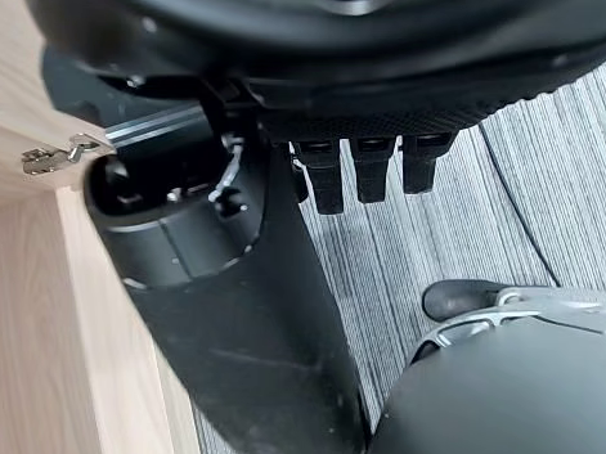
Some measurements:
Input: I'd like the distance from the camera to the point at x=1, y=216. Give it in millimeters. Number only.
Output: 395
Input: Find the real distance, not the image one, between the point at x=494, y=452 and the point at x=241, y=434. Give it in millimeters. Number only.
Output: 58
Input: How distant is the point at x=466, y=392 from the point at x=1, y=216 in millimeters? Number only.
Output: 450
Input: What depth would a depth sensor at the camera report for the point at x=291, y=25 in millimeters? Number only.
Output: 43
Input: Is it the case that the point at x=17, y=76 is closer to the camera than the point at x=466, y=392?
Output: No
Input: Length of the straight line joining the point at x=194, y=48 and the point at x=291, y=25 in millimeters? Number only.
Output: 12
